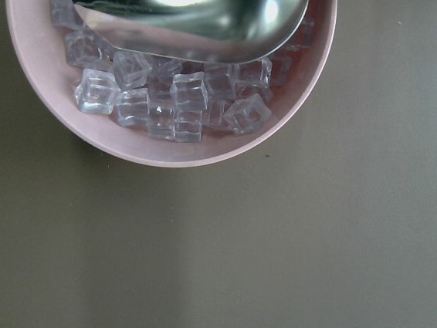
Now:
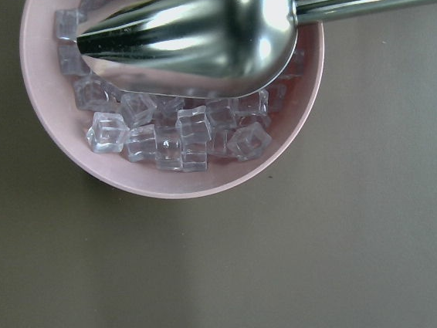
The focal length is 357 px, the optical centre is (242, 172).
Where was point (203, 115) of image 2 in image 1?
[200, 81]
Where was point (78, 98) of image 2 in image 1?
[68, 53]
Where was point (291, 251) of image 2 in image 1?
[282, 233]
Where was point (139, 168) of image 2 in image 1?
[128, 133]
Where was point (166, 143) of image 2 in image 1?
[159, 108]
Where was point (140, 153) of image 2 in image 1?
[131, 117]
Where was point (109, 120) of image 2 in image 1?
[99, 78]
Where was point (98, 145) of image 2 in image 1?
[86, 104]
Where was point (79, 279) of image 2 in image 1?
[61, 245]
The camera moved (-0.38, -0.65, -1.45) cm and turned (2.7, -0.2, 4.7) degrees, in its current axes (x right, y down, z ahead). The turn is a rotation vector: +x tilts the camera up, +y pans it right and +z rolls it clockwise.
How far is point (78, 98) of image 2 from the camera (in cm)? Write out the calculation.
Match in image 1: (68, 53)
Lens distortion: small
With the camera's turn undone = (68, 53) rotated by (-2.7, 0.2, -4.7) degrees = (64, 86)
Disparity in x = 64 − 78 = -14 px
Pixels from centre = 64 − 242 = -178 px
Depth = (focal length × move right − pixels from centre × move ahead) / disparity = (357 × (-0.38) − (-178) × (-1.45)) / (-14) = (-135.66 − 258.1) / (-14) = -393.76 / (-14) = 28.1 cm
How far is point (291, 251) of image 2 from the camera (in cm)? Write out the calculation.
Match in image 1: (282, 233)
Lens distortion: small
With the camera's turn undone = (282, 233) rotated by (-2.7, 0.2, -4.7) degrees = (289, 247)
Disparity in y = 247 − 251 = -4 px, too small to triangulate
Estimated depth ≈ 34.6 cm
